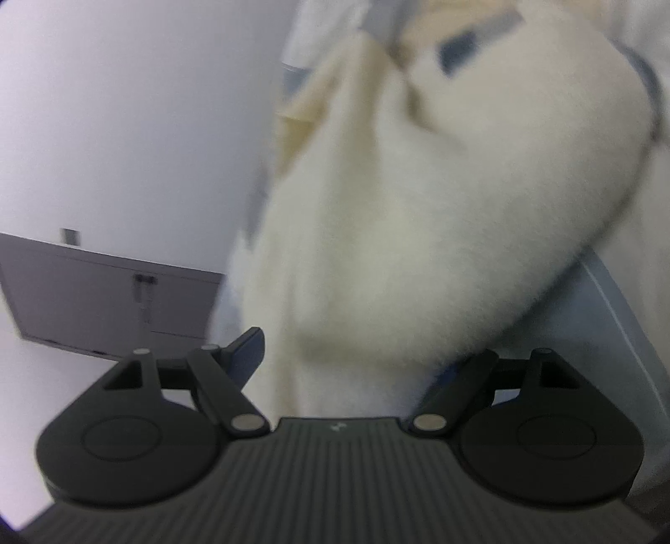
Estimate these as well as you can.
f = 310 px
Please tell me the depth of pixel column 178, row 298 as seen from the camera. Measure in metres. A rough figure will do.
1.47 m
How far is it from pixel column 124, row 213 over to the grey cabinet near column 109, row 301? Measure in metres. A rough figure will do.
0.56 m
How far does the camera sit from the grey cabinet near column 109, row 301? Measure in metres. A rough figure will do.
1.34 m
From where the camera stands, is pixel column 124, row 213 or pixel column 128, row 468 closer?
pixel column 128, row 468
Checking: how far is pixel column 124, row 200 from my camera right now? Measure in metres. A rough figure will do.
1.09 m
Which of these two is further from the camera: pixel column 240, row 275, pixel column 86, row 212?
pixel column 86, row 212
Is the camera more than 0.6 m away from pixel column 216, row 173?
yep
